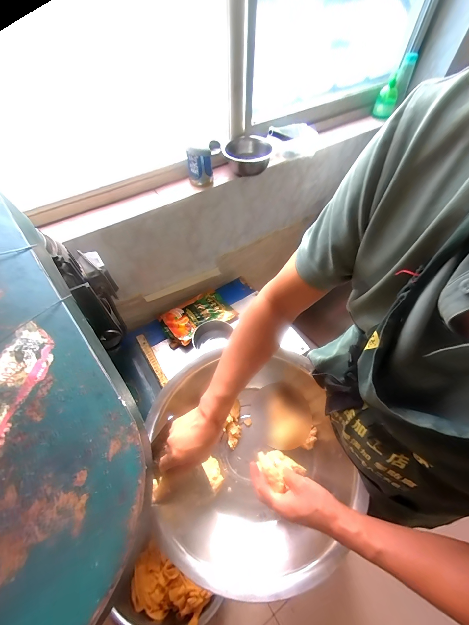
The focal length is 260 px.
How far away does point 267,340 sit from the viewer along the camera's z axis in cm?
42.1

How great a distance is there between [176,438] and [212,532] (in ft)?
0.870

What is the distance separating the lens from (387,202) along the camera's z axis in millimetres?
250

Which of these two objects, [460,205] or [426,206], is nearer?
[460,205]

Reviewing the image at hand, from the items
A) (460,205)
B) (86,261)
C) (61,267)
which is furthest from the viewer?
(86,261)

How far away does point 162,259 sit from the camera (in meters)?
1.013

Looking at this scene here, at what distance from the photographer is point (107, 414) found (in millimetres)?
272

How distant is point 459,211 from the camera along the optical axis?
20.4cm

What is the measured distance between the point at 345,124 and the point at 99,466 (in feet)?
4.817

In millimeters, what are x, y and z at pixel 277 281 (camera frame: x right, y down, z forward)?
(67, -47, 412)

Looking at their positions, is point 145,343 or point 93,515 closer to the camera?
point 93,515

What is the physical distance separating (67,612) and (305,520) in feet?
0.970

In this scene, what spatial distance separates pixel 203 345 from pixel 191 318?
13.2 cm

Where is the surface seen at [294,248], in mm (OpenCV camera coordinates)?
(295, -313, 1316)

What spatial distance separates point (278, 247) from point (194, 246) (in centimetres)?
43.8

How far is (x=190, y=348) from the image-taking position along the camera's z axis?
103.5 centimetres

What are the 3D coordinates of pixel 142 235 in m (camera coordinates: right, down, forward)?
(-0.316, -0.257, 0.905)

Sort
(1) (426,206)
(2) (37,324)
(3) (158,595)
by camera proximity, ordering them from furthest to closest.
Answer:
(3) (158,595) > (2) (37,324) > (1) (426,206)

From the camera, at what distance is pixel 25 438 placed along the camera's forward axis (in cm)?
25.4

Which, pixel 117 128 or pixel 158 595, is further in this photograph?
pixel 158 595

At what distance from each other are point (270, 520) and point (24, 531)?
50.9cm

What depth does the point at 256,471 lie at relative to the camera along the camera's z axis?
0.447 meters

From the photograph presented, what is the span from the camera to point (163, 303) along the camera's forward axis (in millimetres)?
1129
